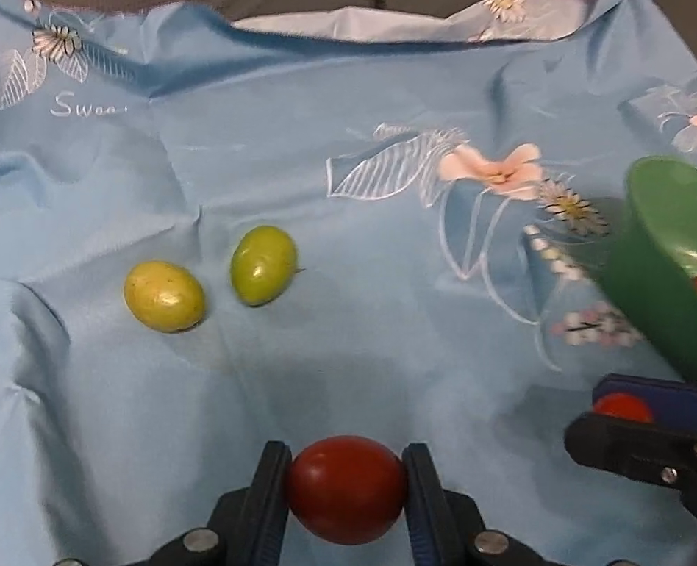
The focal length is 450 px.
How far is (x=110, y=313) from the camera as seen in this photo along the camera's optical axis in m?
0.221

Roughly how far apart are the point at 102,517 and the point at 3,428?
0.059 m

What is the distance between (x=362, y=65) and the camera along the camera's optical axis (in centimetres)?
49.7

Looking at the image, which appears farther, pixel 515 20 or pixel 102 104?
pixel 515 20

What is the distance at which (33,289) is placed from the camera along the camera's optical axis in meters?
0.201

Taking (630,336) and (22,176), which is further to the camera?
(22,176)

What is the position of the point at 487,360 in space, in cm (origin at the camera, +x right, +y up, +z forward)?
(7.2, -3.9, 22.3)

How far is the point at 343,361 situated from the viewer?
0.218m

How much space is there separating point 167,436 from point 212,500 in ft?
0.124

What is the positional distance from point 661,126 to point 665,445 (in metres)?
0.659

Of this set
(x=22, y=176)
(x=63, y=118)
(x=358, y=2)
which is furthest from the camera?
(x=358, y=2)

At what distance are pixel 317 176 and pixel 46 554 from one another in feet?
0.808

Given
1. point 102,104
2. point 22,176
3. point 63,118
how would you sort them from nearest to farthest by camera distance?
point 22,176 → point 63,118 → point 102,104

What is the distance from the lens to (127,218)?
234mm

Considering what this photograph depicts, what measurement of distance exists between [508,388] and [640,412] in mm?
84

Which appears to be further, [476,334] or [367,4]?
[367,4]

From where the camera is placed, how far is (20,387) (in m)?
0.155

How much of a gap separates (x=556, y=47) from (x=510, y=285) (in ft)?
1.664

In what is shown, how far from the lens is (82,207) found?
0.244 metres

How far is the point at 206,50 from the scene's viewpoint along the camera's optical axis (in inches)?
16.83

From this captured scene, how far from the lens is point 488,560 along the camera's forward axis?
66 mm

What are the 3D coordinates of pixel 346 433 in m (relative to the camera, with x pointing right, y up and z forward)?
(-0.001, -0.066, 0.191)

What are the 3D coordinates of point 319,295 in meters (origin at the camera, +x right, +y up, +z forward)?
(-0.016, -0.006, 0.246)
